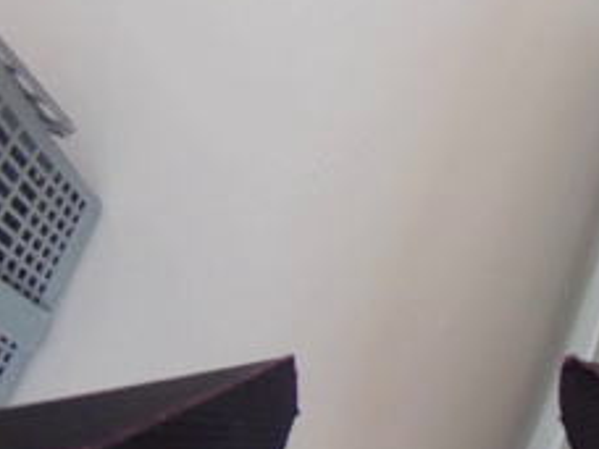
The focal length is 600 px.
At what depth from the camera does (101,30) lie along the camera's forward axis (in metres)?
0.355

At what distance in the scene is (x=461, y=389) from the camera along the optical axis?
217 mm

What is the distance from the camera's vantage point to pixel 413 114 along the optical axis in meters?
0.282

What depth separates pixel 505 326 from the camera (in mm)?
226

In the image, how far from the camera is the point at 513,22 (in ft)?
0.989

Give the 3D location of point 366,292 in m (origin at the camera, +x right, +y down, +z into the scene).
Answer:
(0.027, 0.028, 0.244)

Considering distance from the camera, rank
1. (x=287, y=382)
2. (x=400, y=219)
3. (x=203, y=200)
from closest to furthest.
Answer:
(x=287, y=382) → (x=400, y=219) → (x=203, y=200)

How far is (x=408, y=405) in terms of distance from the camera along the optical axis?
219 mm

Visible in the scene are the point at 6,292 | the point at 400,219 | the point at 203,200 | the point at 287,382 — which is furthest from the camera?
the point at 203,200

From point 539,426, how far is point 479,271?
0.280 feet

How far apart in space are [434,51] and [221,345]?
0.183 meters

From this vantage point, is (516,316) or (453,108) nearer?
(516,316)

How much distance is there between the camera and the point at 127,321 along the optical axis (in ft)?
0.844

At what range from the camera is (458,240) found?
247 mm

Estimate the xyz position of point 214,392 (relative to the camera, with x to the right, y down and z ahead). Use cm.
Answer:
(-1.3, 2.4, 8.5)

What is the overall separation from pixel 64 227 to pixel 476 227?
184 mm

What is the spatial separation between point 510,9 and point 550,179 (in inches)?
4.58

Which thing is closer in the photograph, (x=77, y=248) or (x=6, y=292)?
(x=6, y=292)

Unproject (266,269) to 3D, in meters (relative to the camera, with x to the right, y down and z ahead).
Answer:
(-0.014, 0.019, 0.257)

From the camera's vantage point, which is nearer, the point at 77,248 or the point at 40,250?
the point at 40,250

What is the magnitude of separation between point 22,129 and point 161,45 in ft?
0.456

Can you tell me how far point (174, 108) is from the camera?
0.310 m

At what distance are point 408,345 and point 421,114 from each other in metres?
0.115
